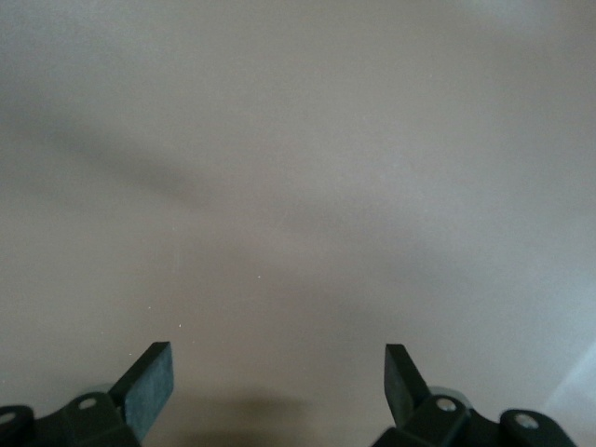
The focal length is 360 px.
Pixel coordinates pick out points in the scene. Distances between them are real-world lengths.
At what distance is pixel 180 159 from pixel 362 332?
0.890 feet

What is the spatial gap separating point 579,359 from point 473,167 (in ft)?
1.108

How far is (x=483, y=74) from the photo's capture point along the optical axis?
1.152 ft

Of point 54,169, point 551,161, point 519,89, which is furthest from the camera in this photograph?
point 551,161

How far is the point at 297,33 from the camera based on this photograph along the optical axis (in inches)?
12.24

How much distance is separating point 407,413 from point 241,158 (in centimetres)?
26.4

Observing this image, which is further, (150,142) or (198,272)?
(198,272)

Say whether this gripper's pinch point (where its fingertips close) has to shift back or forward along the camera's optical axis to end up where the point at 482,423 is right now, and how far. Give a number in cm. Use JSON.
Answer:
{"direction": "back", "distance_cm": 6.0}

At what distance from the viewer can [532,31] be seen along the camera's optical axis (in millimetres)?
347

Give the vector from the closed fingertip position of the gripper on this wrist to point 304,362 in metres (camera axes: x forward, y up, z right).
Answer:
(0.247, -0.092, 0.014)

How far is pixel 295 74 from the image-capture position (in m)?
0.321

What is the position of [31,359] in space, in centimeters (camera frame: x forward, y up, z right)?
(35.2, -13.0, -26.5)

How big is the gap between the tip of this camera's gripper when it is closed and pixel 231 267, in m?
0.208

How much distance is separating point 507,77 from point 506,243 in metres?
0.180

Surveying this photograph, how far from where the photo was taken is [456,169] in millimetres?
375

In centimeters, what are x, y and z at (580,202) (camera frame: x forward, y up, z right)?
(41.6, 2.9, 32.5)

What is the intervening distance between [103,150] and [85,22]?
0.323ft

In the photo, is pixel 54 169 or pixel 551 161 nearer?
pixel 54 169

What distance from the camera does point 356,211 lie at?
14.53 inches

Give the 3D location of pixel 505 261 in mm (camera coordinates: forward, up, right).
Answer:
(421, -40, 240)

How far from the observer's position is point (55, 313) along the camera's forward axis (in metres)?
0.343

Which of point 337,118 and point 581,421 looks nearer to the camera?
point 337,118

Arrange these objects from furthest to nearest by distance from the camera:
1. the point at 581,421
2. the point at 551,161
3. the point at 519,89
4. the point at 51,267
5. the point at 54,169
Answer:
the point at 581,421, the point at 551,161, the point at 519,89, the point at 51,267, the point at 54,169

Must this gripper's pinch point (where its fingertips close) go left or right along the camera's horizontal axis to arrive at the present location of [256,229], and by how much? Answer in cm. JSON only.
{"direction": "left", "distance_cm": 3.3}

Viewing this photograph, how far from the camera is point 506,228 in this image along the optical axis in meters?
0.408

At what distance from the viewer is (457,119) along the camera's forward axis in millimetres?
360

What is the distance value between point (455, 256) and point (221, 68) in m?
0.312
